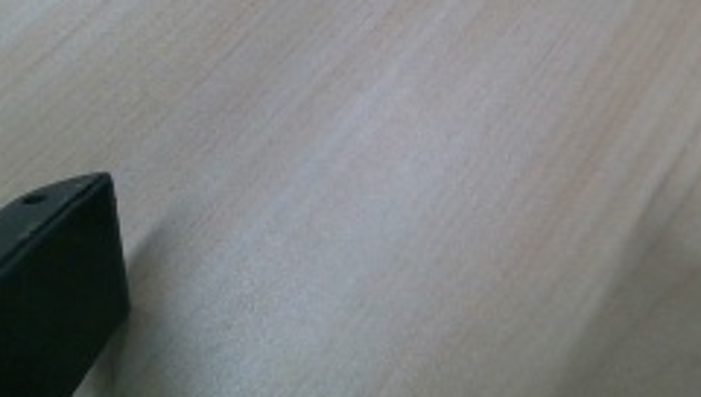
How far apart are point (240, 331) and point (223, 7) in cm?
6.3

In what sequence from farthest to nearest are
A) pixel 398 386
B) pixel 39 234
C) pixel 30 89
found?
1. pixel 30 89
2. pixel 398 386
3. pixel 39 234

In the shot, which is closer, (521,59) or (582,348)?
(582,348)

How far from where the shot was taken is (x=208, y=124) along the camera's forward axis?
11.2cm

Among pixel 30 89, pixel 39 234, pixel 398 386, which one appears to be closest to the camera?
pixel 39 234

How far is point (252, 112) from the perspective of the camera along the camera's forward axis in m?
0.11

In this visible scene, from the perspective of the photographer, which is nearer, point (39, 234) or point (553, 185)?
point (39, 234)

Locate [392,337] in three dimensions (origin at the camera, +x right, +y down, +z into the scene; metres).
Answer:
(0.006, 0.021, 0.097)

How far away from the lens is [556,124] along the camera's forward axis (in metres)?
0.11

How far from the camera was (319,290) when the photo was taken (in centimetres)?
10.0

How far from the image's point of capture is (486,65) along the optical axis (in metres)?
0.12

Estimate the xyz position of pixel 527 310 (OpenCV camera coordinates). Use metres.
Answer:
(0.027, 0.017, 0.098)

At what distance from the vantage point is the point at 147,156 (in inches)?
4.31

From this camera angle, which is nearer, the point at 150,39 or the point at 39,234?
the point at 39,234

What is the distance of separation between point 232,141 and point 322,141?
16 mm

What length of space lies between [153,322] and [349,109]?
4.8 cm

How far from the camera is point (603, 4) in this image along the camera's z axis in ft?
0.40

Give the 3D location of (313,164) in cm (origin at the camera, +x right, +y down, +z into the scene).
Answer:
(-0.6, -0.6, 10.8)

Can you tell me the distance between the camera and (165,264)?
0.10m

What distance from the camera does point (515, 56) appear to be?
11.6 centimetres

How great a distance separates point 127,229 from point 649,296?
8.4cm

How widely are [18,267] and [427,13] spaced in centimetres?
8.5
